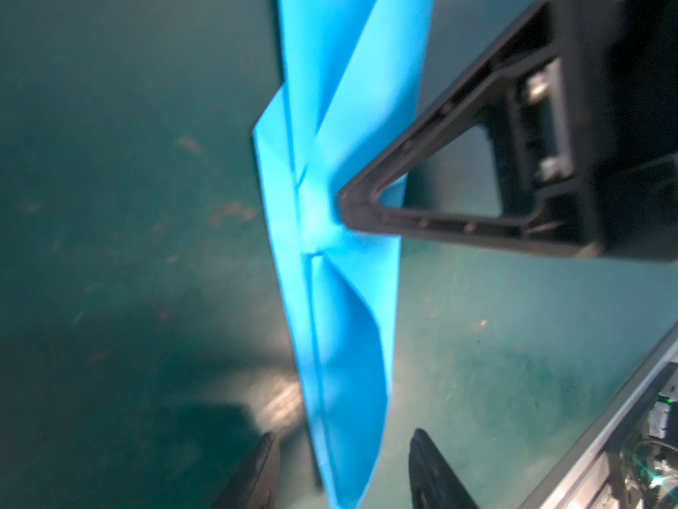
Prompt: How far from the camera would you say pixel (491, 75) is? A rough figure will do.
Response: 9 cm

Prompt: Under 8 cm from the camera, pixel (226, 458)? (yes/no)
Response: no

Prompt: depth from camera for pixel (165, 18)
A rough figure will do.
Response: 9 cm

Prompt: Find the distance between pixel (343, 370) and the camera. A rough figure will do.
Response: 11 cm

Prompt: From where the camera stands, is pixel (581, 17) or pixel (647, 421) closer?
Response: pixel (581, 17)

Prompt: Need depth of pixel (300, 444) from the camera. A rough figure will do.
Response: 11 cm

